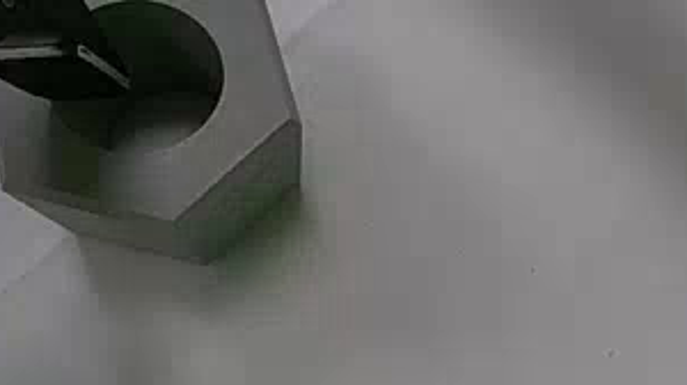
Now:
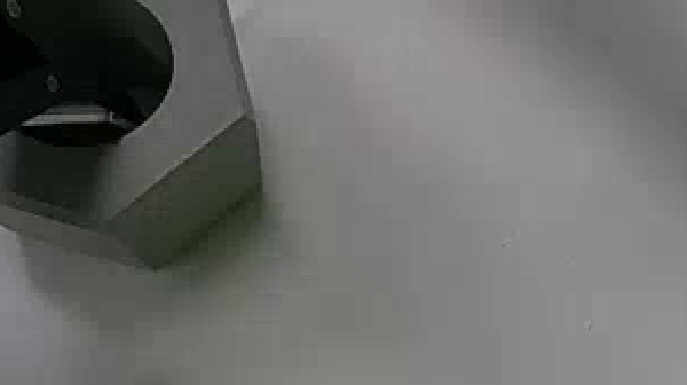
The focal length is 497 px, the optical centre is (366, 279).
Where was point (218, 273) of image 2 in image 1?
[259, 273]
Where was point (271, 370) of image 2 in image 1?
[307, 367]
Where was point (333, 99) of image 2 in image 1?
[373, 107]
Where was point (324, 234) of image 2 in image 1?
[360, 239]
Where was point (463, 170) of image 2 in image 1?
[497, 181]
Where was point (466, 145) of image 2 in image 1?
[500, 156]
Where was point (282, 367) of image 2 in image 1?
[318, 365]
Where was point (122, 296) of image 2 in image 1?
[169, 292]
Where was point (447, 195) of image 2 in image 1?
[480, 205]
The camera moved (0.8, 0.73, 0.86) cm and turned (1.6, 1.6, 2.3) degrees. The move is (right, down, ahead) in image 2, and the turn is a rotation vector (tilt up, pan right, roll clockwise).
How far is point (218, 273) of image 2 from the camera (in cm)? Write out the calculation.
Same point in image 1: (259, 273)
Lens distortion: small
With the camera's turn undone = (259, 273) rotated by (-1.6, -1.6, -2.3) degrees = (244, 291)
Disparity in x = 244 - 218 = 26 px
Pixels from centre = 244 - 366 = -122 px
Depth = (focal length × move right - pixels from centre × move ahead) / disparity = (497 × 0.8 - (-122) × 0.86) / 26 = (397.6 - (-104.92)) / 26 = 502.52 / 26 = 19.3 cm
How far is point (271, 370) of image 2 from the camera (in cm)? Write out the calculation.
Same point in image 1: (307, 367)
Lens distortion: small
With the camera's turn undone = (307, 367) rotated by (-1.6, -1.6, -2.3) degrees = (296, 384)
Disparity in x = 296 - 271 = 25 px
Pixels from centre = 296 - 366 = -70 px
Depth = (focal length × move right - pixels from centre × move ahead) / disparity = (497 × 0.8 - (-70) × 0.86) / 25 = (397.6 - (-60.2)) / 25 = 457.8 / 25 = 18.3 cm
